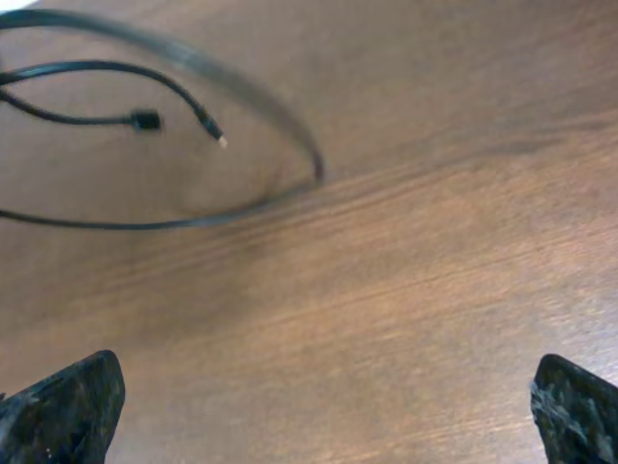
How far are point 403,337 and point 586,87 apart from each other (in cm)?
24.1

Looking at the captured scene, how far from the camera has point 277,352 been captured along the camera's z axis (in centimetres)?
33.3

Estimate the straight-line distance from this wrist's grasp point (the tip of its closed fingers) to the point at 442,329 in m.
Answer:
0.228

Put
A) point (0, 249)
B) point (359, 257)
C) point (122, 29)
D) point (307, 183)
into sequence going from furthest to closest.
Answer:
point (122, 29) > point (0, 249) > point (307, 183) > point (359, 257)

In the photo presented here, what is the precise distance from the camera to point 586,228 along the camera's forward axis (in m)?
0.288

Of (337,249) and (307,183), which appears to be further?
(307,183)

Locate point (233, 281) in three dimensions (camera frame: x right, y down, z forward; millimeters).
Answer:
(-64, 42, 360)

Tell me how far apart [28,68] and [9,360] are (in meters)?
0.335

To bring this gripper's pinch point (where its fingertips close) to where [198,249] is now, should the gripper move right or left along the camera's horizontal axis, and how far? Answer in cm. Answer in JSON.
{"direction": "left", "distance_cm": 10.2}

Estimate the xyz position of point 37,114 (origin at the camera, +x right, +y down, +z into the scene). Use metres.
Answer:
(-0.312, -0.136, 0.491)

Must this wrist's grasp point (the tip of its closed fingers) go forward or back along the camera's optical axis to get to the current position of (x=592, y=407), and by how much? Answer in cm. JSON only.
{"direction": "back", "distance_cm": 2.2}

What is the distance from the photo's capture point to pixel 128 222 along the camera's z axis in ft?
1.351

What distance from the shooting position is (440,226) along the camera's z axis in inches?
12.59

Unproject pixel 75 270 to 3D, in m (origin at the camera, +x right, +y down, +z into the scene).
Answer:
(-0.227, 0.037, 0.415)

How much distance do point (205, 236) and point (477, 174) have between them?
9.36 inches

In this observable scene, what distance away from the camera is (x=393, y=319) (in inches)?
12.30

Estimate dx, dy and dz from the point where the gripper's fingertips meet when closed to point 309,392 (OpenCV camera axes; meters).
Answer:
(-0.003, 0.087, 0.222)

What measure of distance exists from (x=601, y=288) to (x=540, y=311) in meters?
0.044

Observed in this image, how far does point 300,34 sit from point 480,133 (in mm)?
204

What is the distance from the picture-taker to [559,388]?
0.084 metres

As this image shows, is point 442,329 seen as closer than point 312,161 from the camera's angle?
Yes

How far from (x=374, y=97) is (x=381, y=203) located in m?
0.100

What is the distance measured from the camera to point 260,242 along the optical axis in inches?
14.28

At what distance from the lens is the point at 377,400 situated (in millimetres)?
301

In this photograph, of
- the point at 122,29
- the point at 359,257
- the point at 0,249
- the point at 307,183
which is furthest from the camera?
the point at 122,29

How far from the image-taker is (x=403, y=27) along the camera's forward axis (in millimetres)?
379

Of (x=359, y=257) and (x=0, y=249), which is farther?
(x=0, y=249)
